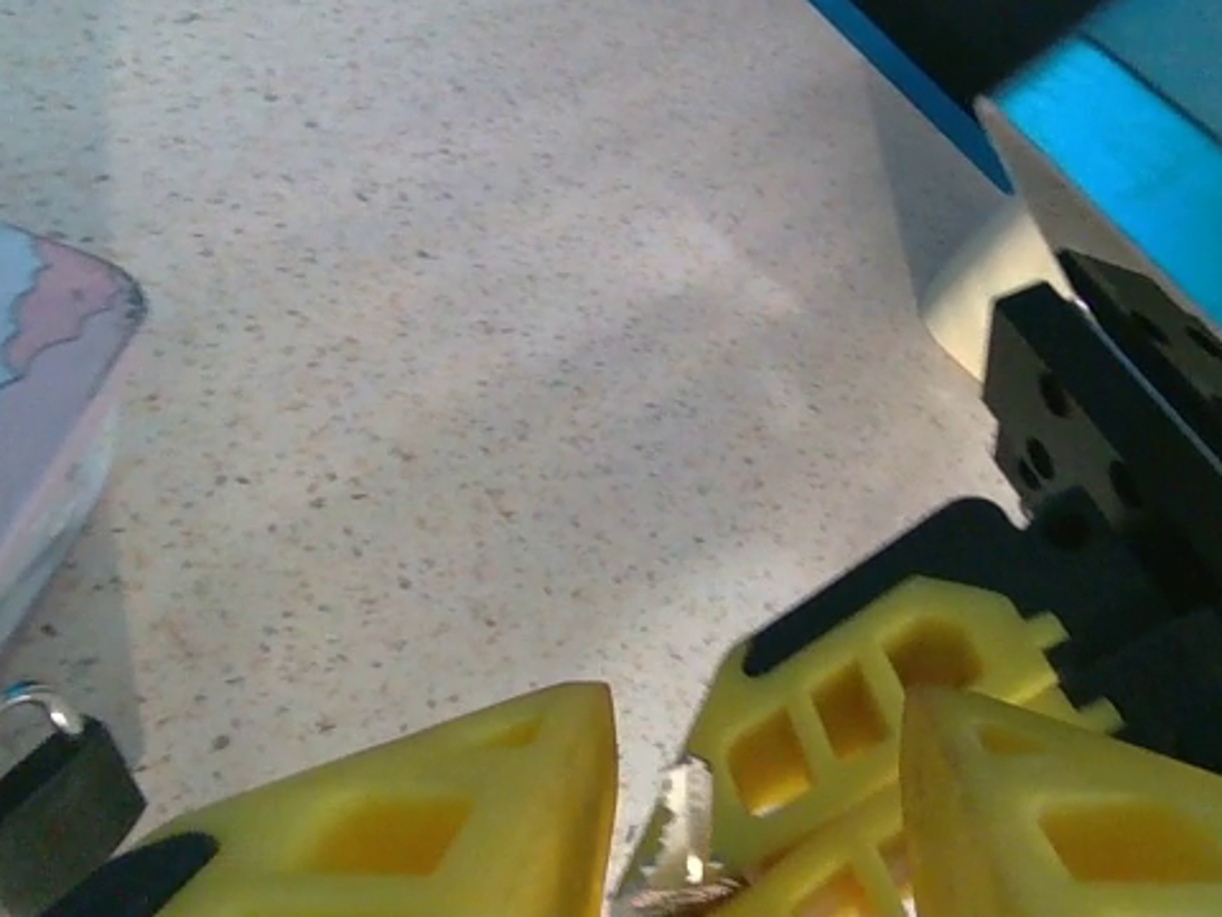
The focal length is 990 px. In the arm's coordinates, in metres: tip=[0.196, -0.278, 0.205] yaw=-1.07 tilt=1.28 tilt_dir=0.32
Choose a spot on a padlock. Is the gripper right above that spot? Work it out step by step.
Padlock: pixel (57, 816)
Spot straight below the gripper: below the picture
Gap right in the picture ≈ -0.063 m
Gap up in the picture ≈ 0.030 m
Picture right, in the arm's axes = (cos(yaw), sin(yaw)) = (cos(-1.07), sin(-1.07)) = (0.480, -0.877)
Picture up, in the arm's axes = (-sin(yaw), cos(yaw)) = (0.877, 0.480)
Move = gap right × picture right + gap up × picture up = -0.063 × (0.480, -0.877) + 0.030 × (0.877, 0.480) = (-0.004, 0.070) m
New position = tip + move = (0.196, -0.278) + (-0.004, 0.070) = (0.192, -0.208) m
Length of the move = √((-0.004)² + 0.070²) = 0.070 m
Lined up (within 0.02 m)? 0.070 ≥ 0.02, so no
